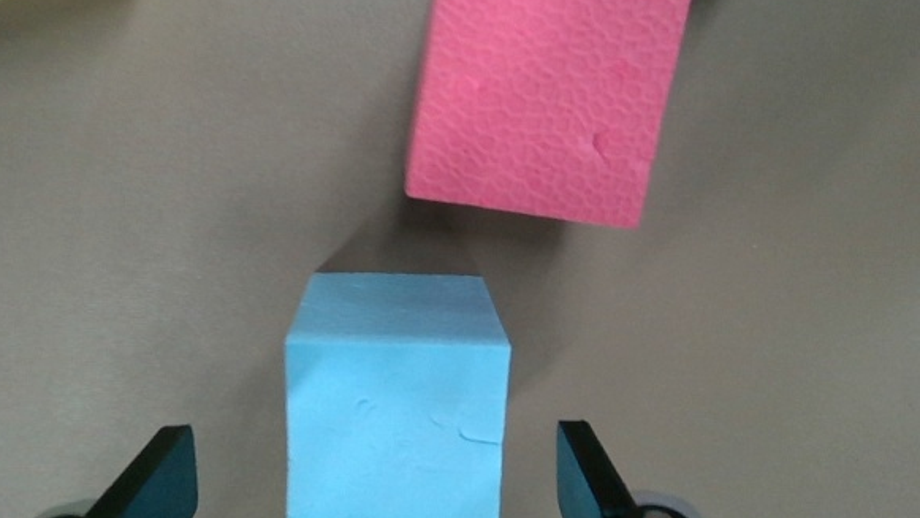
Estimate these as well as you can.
If the picture loses rows of pixels from its top, does the red block seen at column 548, row 86 outlast the blue block seen at column 396, row 406?
Answer: no
If the robot exchanged the positions of the blue block seen at column 396, row 406 and the red block seen at column 548, row 86, would the red block seen at column 548, row 86 appear on the right or left of the blue block seen at column 396, row 406?
Answer: left
If a scanner moves across this frame right to left, which of the red block seen at column 548, row 86 or the blue block seen at column 396, row 406 gets scanned earlier?
Answer: the red block
